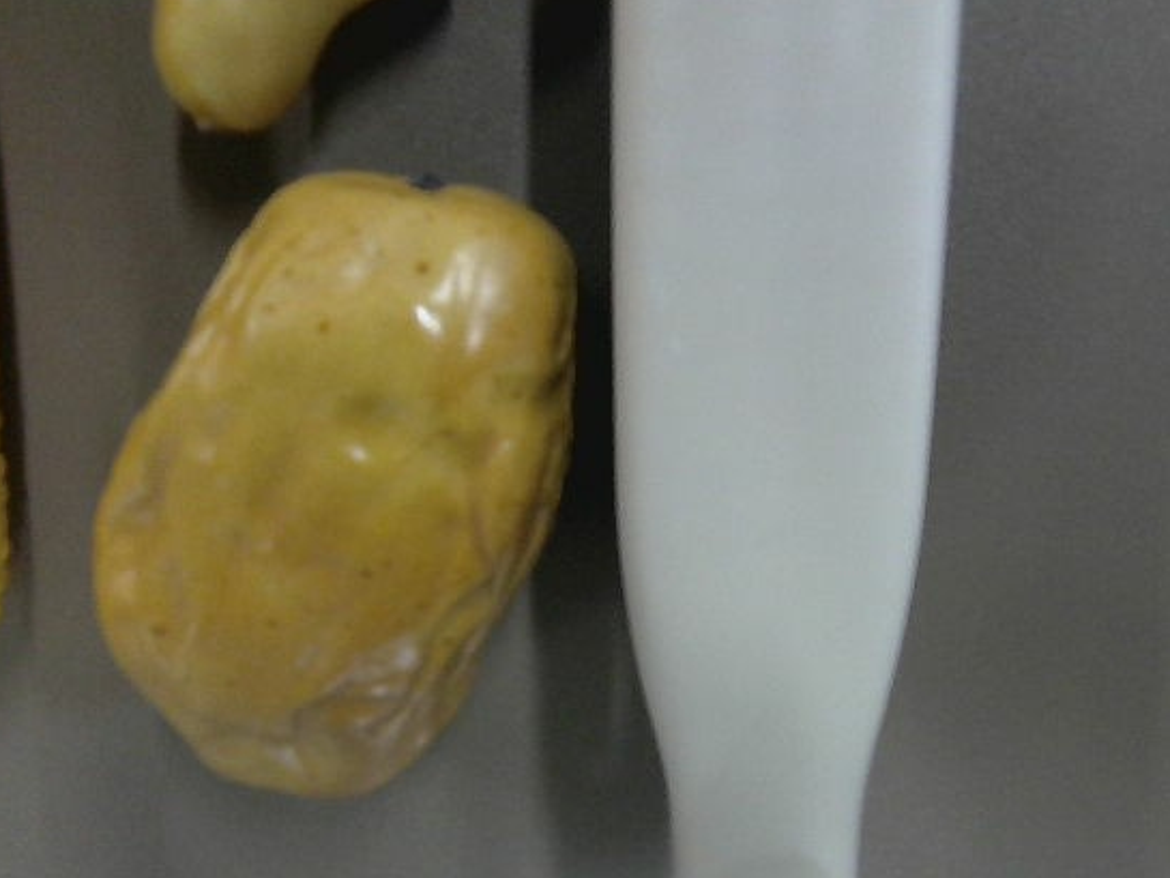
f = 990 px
Q1. What's the z-distance of the potato from the camera?
A1. About 12.1 centimetres.

Q2. Check whether the width of the potato is under 10 centimetres. (Y/N)
A2. Y.

Q3. Work out how long the potato is.
A3. About 8.7 centimetres.

